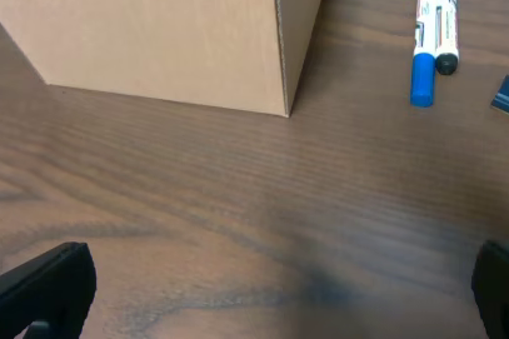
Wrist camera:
[request] Give the lateral move that would center the gripper on the blue-capped marker at (423, 78). Report lengths in centimeters.
[reply] right by 9.4
[request] How far in front of the end effector tip, along its axis, is the blue-capped marker at (423, 78) in centimeters?
[reply] 18.5
